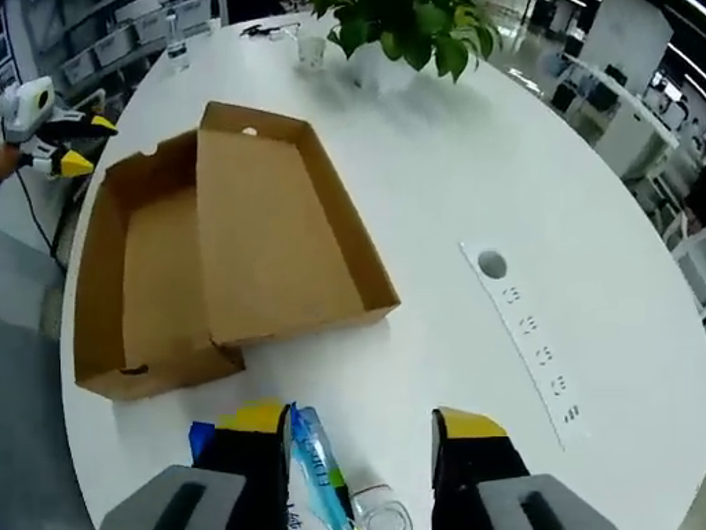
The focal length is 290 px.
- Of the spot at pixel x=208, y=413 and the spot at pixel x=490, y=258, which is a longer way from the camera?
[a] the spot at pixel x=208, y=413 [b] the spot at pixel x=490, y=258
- b
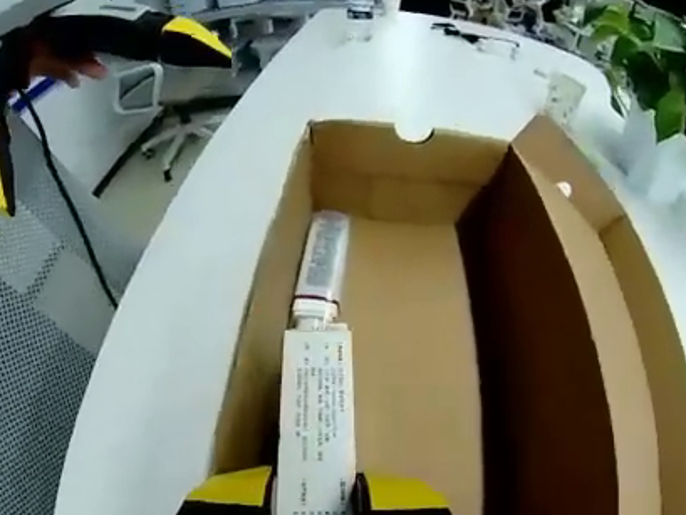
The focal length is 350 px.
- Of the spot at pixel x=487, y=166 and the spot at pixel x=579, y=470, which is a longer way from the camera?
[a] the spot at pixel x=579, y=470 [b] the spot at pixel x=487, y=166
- b
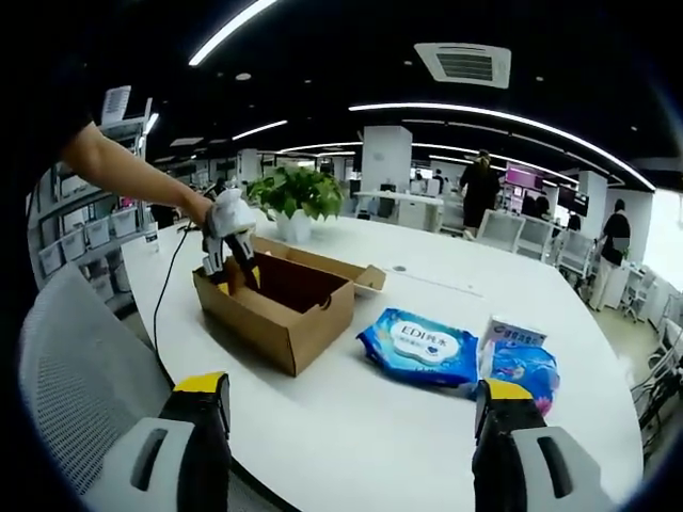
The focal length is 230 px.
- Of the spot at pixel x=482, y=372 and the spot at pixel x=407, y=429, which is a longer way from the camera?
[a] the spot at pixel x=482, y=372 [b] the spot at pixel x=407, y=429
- a
